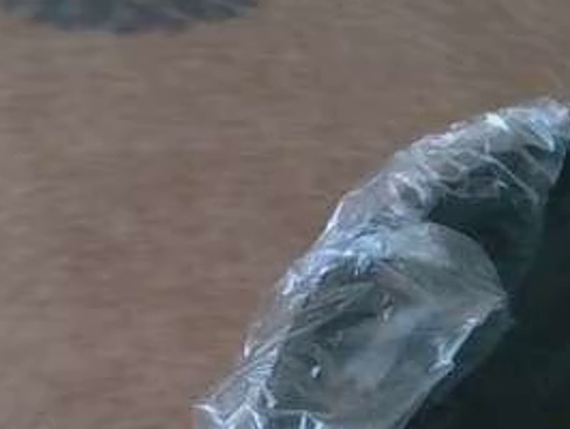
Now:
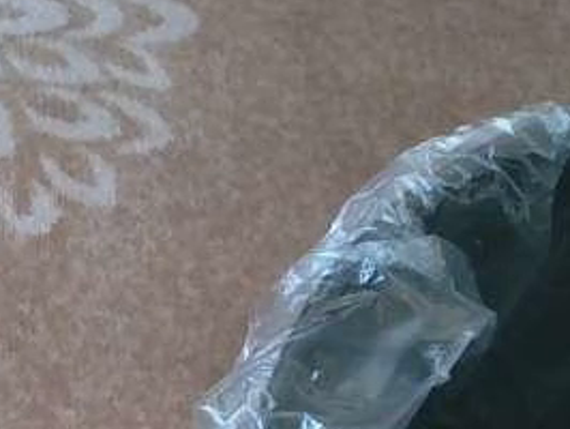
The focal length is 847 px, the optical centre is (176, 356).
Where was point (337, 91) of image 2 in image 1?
[64, 174]
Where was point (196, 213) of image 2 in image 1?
out of view
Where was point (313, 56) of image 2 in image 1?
[37, 141]
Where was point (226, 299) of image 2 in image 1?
out of view
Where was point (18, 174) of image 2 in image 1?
out of view
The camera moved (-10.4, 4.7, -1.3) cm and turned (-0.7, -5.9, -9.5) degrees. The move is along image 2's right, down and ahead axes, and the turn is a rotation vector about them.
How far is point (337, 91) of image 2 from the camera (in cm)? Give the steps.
Match in image 1: (64, 174)
Lens distortion: small
Without the rotation = (64, 174) rotated by (0.7, 5.9, 9.5) degrees = (183, 156)
Parallax in x = 183 - 337 = -154 px
Pixels from centre = 183 - 176 = 7 px
Depth = (focal length · move right - pixels from centre · move ahead) / parallax = (847 · (-10.4) - 7 · (-1.3)) / (-154) = (-8808.8 - (-9.1)) / (-154) = -8799.7 / (-154) = 57.1 cm
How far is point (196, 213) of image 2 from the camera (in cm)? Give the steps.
Match in image 1: out of view, so can't triangulate
Depth ≈ 52.1 cm
